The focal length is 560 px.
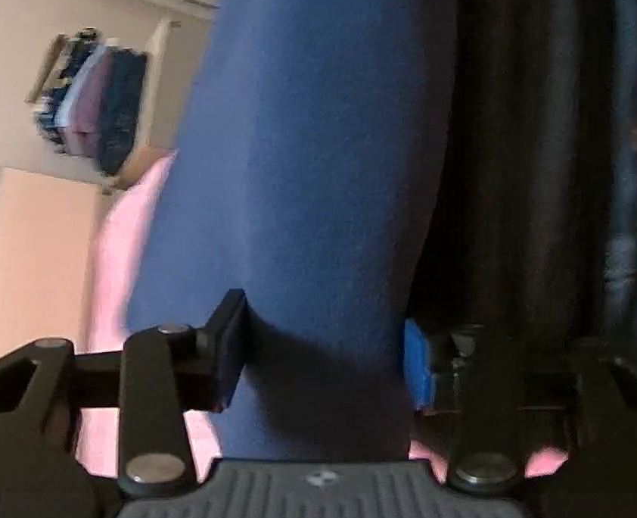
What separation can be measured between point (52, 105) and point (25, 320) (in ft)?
2.07

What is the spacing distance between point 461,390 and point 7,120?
1.78 meters

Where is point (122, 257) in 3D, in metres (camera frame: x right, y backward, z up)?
(-0.478, -1.305, -0.006)

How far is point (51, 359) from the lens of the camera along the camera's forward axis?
9.0cm

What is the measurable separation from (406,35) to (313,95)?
28 millimetres

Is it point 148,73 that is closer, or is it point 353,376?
point 353,376

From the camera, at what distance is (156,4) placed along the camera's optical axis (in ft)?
6.14

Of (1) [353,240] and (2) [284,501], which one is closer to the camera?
(2) [284,501]

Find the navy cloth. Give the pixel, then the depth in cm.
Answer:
[324, 110], 13.2 cm

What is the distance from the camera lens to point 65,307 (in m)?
1.48

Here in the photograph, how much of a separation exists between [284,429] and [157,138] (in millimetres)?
1449

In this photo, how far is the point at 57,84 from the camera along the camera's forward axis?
1.47 m

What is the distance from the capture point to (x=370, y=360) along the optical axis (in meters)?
0.14

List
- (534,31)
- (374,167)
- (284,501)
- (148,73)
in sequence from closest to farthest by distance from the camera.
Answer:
(284,501), (374,167), (534,31), (148,73)

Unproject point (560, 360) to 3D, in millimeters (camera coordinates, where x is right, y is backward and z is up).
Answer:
(44, -94, -20)

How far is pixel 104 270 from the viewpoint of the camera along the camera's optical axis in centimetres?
144.3

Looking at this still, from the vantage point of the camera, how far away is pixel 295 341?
0.14 metres

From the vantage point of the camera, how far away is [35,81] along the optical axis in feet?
5.15
